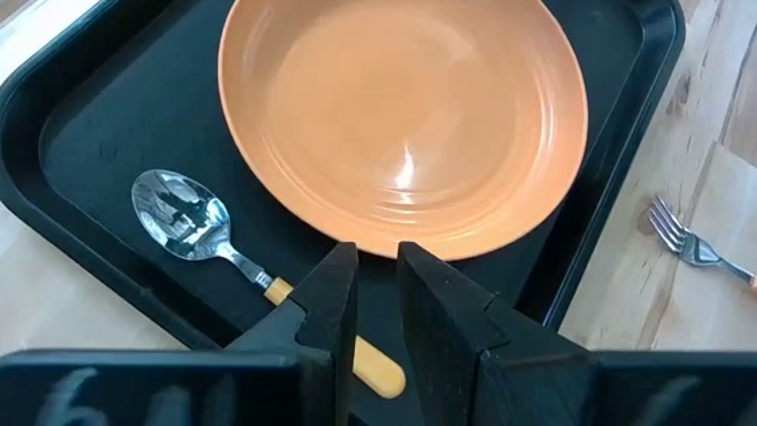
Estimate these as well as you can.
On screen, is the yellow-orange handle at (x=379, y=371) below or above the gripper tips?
Below
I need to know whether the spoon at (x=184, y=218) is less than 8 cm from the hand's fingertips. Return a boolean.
False
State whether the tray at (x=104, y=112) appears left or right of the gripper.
left
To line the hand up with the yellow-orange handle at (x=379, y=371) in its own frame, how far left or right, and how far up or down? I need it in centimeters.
right: 1.1 / down: 13.0
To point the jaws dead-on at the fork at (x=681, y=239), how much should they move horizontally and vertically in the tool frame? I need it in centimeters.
right: 24.2 / down: 9.0
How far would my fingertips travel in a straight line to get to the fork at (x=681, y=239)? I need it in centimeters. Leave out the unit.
32.2
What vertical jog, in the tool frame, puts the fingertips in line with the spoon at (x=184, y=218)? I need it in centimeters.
down: 4.7
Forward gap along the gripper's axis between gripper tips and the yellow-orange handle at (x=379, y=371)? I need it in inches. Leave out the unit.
4.1
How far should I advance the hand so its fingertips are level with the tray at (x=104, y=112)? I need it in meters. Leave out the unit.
0.183
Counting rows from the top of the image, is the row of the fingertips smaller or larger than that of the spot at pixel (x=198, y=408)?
Smaller
